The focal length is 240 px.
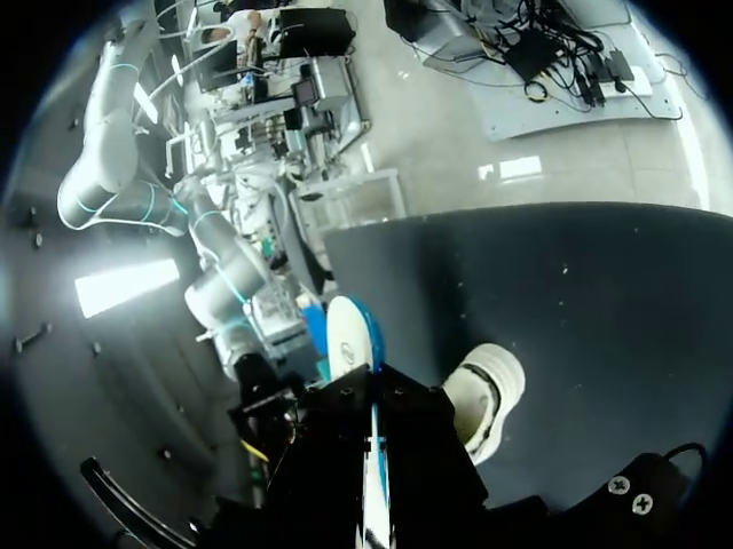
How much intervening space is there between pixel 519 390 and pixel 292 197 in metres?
1.274

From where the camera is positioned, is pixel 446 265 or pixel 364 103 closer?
pixel 446 265

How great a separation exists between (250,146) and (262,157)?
21.32 inches

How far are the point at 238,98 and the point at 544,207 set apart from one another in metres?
5.636

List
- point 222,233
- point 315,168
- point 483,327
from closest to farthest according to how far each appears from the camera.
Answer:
point 483,327 < point 222,233 < point 315,168

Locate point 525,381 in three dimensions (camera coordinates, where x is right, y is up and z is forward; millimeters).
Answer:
(160, -106, 203)

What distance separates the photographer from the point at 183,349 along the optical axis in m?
2.978

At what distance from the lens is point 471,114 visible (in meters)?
0.793

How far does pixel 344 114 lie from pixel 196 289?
71.33 inches

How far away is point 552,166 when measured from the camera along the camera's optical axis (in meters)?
0.598

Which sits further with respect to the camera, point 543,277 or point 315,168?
point 315,168

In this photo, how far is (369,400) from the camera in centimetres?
8.3

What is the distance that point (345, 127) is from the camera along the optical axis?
1.639 m

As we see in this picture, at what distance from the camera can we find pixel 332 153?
2.086m

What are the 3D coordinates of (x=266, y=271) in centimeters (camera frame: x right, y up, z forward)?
(-19.9, 1.8, 42.1)

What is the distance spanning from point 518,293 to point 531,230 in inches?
2.35

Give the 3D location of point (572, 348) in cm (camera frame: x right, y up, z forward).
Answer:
(16.5, -5.6, 14.4)

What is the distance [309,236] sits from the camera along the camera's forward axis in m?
1.264

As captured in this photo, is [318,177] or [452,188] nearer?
[452,188]

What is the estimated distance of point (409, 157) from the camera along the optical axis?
1.294 meters

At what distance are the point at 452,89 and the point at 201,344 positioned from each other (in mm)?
5168

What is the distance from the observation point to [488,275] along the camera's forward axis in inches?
8.44

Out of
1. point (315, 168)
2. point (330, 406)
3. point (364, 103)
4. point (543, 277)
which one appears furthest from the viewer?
point (315, 168)
